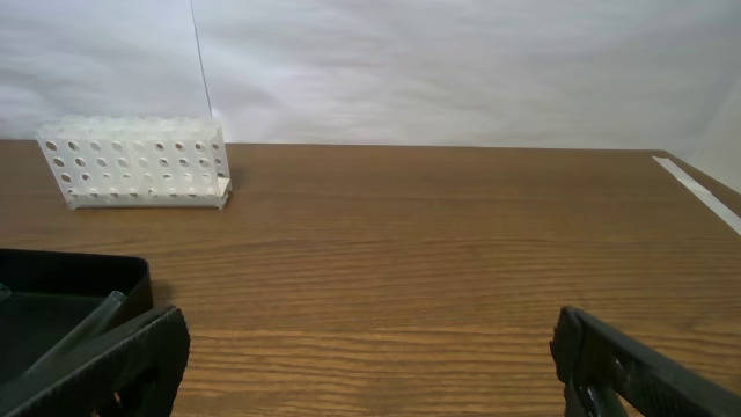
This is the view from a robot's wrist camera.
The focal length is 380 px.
What lateral offset separates the black tray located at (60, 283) from the gripper's fingertips?

Left by 27.7 cm

Along the approach direction, how far must the gripper still advance to reach the black tray?

18.6 cm

